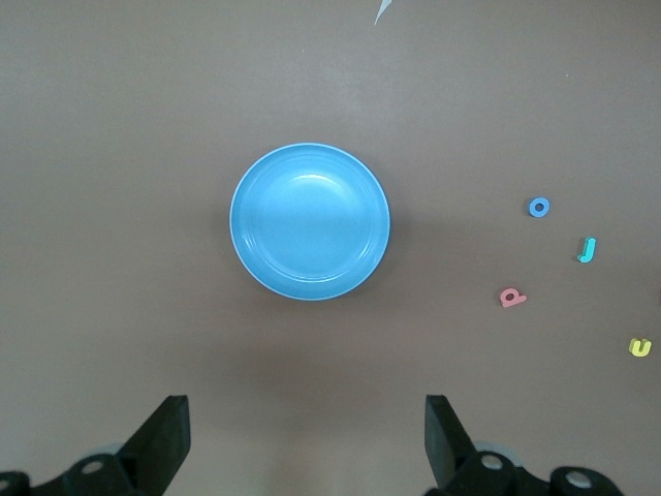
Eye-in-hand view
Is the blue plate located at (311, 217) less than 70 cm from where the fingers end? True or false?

true

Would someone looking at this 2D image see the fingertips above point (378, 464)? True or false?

true

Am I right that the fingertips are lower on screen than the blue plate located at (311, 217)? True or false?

true

